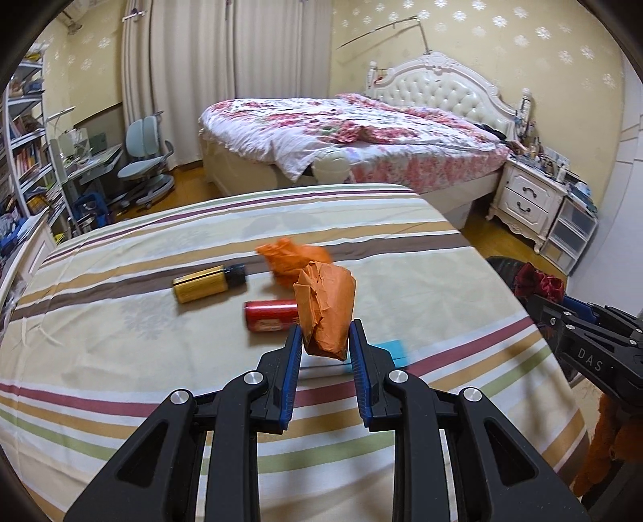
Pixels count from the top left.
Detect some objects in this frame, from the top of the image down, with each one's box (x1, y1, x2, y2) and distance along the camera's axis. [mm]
- bed: [200, 51, 516, 217], 1683 mm
- light blue office chair: [118, 112, 174, 208], 1558 mm
- red cylinder: [244, 300, 299, 332], 174 mm

